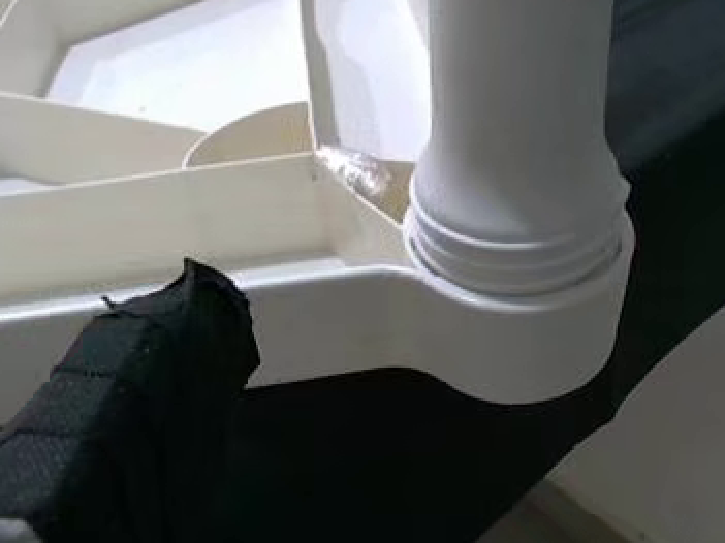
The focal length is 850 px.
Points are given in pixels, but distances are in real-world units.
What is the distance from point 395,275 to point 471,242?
2.0cm

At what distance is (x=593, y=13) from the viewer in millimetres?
160

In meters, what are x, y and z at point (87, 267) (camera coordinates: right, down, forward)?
(-0.066, -0.001, 0.208)

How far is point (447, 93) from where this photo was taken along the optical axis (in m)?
0.177

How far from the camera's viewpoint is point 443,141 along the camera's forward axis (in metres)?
0.185

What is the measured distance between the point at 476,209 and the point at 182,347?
0.363 feet

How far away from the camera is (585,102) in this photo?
0.173 meters

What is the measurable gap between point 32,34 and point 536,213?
0.263 metres

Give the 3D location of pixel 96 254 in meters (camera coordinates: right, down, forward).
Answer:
(-0.063, -0.004, 0.207)

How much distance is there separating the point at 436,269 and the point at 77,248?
8.7 cm

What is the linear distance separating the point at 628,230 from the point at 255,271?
0.316 ft

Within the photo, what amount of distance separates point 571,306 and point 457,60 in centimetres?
6.5

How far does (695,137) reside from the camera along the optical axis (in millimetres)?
306

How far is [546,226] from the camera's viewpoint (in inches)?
7.32

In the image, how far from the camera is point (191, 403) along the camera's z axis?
0.288 ft

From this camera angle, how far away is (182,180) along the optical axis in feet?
0.648

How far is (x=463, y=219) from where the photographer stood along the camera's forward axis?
0.188m

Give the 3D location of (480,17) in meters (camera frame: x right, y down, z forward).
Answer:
(0.023, -0.050, 0.160)
